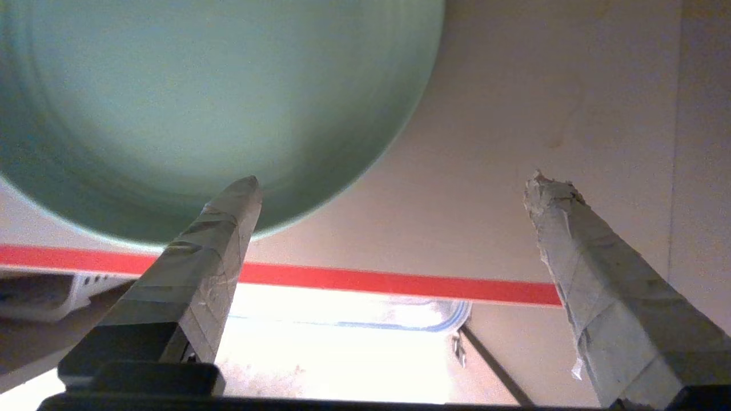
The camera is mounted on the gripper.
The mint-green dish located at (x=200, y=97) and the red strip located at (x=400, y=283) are 0.124 metres apart.
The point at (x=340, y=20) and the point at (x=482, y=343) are 0.327 metres apart.
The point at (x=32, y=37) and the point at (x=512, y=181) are 0.225 metres apart.
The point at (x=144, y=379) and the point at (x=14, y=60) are 0.180 metres apart.
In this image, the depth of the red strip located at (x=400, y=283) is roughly 0.164 metres.
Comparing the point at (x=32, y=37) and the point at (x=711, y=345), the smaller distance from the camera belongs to the point at (x=711, y=345).
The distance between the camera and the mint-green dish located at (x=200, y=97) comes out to 0.166 metres.
